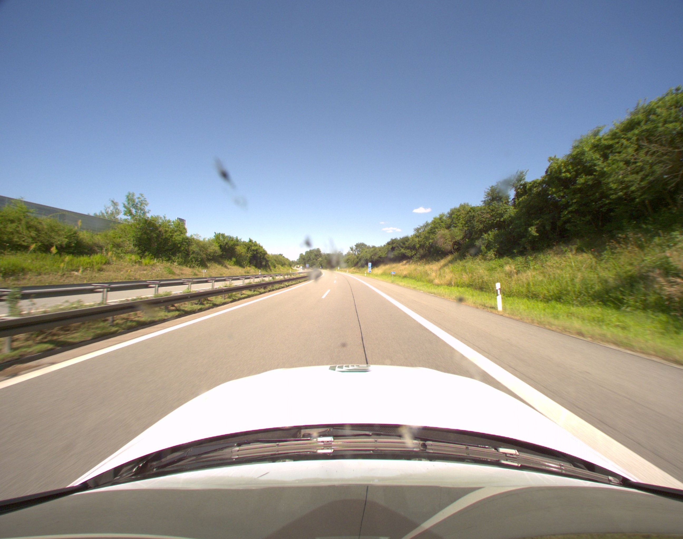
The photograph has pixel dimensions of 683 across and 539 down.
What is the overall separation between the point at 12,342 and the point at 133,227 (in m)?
35.5

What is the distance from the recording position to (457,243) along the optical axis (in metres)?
31.2

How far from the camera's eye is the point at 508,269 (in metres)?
15.6

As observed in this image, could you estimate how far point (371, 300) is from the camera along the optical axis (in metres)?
12.6

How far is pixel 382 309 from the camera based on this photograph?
9.96m

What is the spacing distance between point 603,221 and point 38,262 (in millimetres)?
40120

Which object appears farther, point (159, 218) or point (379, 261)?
point (379, 261)

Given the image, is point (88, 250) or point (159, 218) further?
point (159, 218)

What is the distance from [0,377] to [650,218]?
2194 cm

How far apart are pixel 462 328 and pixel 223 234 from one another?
57390 mm

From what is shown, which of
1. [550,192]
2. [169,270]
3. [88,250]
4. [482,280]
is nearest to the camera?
[550,192]

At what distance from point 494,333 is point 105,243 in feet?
126

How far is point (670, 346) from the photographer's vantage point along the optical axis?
499cm

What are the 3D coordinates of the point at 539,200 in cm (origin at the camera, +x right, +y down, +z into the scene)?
(1237, -424, 1636)

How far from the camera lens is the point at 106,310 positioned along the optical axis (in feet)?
20.4

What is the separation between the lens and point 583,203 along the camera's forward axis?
1473 centimetres

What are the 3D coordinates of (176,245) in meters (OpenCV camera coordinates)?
(-25.59, -3.31, 38.51)

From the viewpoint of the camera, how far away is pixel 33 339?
5.32 m

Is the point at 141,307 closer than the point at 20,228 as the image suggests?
Yes

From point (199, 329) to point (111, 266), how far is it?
27756 mm

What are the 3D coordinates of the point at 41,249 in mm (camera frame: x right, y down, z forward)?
(-25422, -1517, 21308)

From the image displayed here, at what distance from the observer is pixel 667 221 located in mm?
10934

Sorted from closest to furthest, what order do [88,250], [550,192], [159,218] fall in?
[550,192], [88,250], [159,218]
